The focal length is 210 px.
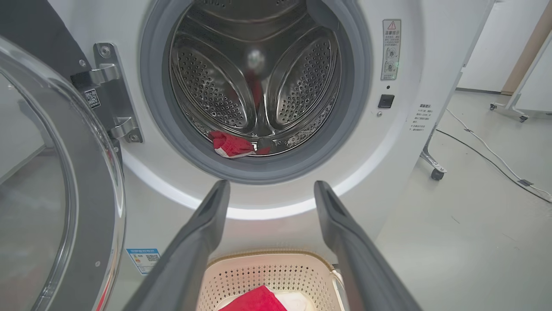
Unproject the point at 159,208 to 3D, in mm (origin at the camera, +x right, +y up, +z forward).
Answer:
(-208, -74, 370)

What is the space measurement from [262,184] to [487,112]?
8.427 feet

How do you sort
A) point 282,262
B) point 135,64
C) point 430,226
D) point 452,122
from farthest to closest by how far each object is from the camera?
point 452,122 > point 430,226 > point 282,262 > point 135,64

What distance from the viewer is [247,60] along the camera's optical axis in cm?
59.2

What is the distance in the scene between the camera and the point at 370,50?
0.281 meters

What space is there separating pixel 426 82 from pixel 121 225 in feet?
1.365

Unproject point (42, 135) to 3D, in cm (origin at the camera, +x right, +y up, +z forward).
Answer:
(-20.3, 2.7, 17.1)

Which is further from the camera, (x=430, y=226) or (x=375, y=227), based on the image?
(x=430, y=226)

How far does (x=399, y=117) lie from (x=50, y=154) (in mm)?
437

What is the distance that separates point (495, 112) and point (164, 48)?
9.301ft

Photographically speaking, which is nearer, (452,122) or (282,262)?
(282,262)

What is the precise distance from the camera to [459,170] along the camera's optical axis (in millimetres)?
1040

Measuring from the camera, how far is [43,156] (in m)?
0.175

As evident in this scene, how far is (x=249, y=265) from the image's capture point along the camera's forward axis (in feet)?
1.462

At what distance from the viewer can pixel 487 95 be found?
2.430 meters

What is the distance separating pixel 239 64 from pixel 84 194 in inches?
20.22

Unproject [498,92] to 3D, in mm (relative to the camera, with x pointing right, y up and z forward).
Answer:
(2695, 905, 2399)

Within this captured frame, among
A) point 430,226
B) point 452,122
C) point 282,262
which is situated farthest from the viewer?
point 452,122

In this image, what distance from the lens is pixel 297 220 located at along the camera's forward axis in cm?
42.3

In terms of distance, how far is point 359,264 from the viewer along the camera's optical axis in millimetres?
60

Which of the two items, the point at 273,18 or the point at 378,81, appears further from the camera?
the point at 273,18

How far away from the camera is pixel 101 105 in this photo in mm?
243

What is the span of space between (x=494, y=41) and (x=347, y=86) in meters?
3.117
